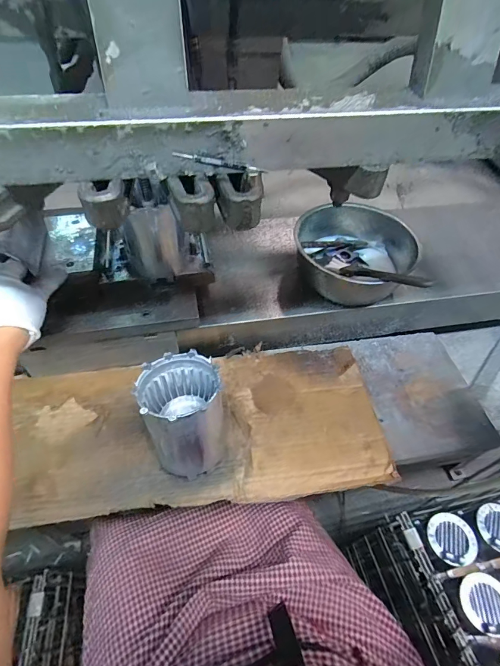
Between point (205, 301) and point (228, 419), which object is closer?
point (228, 419)

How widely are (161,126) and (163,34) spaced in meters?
0.054

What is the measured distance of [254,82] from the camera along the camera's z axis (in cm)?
71.0

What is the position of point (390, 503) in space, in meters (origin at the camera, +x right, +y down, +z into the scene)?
(0.422, 0.515, 1.108)

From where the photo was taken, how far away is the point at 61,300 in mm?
510

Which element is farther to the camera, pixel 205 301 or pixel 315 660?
pixel 205 301

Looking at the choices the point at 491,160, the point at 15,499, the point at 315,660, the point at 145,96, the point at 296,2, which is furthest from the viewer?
the point at 491,160

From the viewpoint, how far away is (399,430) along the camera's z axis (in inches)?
20.32

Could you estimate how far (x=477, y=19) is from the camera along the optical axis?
0.266 m

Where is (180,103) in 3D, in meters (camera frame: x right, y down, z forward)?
(-0.049, -0.162, 0.259)

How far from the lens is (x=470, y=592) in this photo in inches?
24.59

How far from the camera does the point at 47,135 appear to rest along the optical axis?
0.793ft

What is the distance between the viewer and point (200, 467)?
438 mm

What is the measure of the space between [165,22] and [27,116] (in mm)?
108

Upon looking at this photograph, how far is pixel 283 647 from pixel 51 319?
0.485 meters

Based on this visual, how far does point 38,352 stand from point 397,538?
0.757m

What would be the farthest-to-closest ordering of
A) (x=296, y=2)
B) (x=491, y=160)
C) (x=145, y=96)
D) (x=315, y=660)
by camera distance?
(x=491, y=160) → (x=296, y=2) → (x=315, y=660) → (x=145, y=96)

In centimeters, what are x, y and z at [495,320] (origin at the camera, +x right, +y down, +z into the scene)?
(46.2, -2.4, 69.3)

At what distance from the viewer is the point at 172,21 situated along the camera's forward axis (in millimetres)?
234

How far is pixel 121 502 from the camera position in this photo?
1.440 feet

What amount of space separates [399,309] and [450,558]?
0.457 m

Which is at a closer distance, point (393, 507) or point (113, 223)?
point (113, 223)

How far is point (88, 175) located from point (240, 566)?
0.552m
